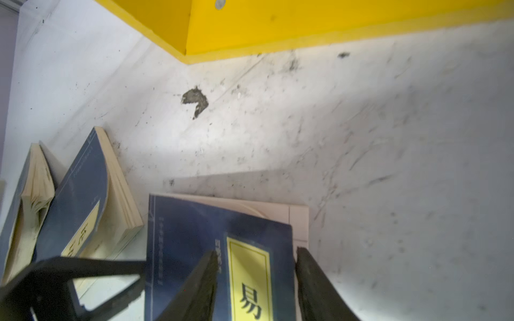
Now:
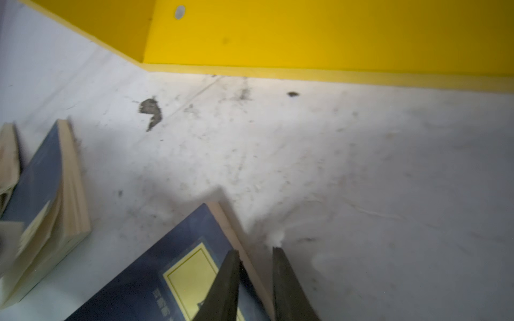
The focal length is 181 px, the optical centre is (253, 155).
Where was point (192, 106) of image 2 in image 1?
[239, 86]
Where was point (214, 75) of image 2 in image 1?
[259, 54]
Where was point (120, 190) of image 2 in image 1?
[171, 179]
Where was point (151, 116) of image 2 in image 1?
[196, 105]
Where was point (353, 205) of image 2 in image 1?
[421, 139]
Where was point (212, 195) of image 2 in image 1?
[274, 162]
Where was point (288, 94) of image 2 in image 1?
[339, 55]
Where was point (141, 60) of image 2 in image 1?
[185, 52]
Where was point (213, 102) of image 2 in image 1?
[261, 79]
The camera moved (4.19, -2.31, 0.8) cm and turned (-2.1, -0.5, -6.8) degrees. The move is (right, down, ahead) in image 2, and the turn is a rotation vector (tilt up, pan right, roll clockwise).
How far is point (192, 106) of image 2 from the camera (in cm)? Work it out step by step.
In image 1: (239, 86)
Lens distortion: small
With the camera's turn undone = (239, 86) rotated by (2.1, 0.5, 6.8) degrees = (249, 77)
Shift in x = 249 - 192 = 57 px
Pixels from centre = 249 - 253 = -4 px
Depth = (focal length × move right - pixels from centre × move ahead) / shift = (181 × 4.19 - (-4) × 0.8) / 57 = (758.39 - (-3.2)) / 57 = 761.59 / 57 = 13.4 cm
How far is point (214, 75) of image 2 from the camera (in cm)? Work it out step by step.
In image 1: (259, 54)
Lens distortion: small, but non-square pixels can throw off triangulation
Depth ≈ 12.7 cm
